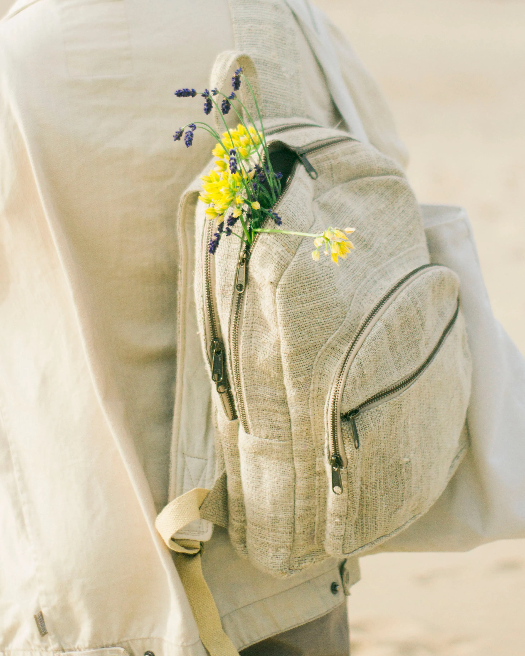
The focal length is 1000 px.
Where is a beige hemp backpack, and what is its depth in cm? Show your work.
Pixel: (332, 359)
Edge pixels: (332, 130), (332, 556)
Apparent size = 556 - 130 = 426 px
Physical size ~ 37.4 cm
Depth = focal length * physical size / apparent size = 1000 * 37.4 / 426 = 87.8 cm
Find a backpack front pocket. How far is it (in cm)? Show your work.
Pixel: (397, 410)
Edge pixels: (359, 550), (436, 267)
Apparent size = sqrt((436 - 359)**2 + (550 - 267)**2) = 293 px
Physical size ~ 26.4 cm
Depth = focal length * physical size / apparent size = 1000 * 26.4 / 293 = 90.1 cm
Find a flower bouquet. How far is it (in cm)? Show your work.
Pixel: (247, 176)
Edge pixels: (193, 89), (315, 260)
Apparent size = sqrt((315 - 193)**2 + (260 - 89)**2) = 210 px
Physical size ~ 17.2 cm
Depth = focal length * physical size / apparent size = 1000 * 17.2 / 210 = 81.9 cm
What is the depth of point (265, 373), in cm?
85.1
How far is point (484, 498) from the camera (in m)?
1.01
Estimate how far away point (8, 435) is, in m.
0.91
